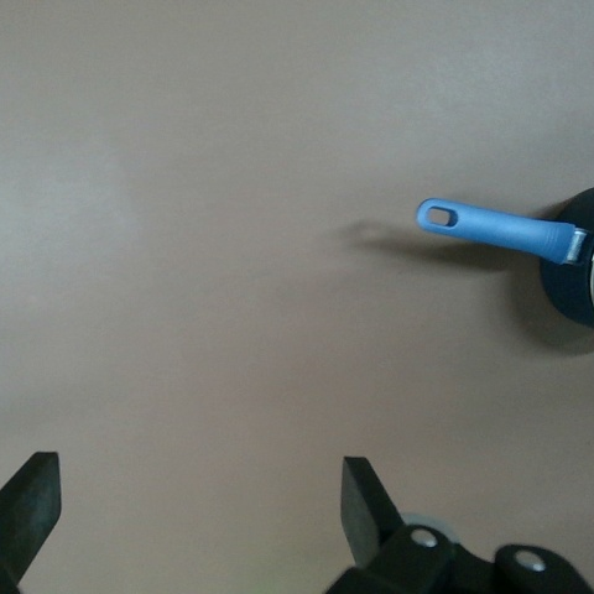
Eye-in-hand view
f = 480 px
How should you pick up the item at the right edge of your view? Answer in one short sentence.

Grip it firmly by its blue handle and keep it level as you lift.

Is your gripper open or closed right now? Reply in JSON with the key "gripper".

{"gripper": "open"}

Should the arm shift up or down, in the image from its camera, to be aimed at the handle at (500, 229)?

Move up in the image.

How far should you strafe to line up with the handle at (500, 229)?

I'd say 25.0 centimetres to the right.

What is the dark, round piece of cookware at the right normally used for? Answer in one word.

Cooking

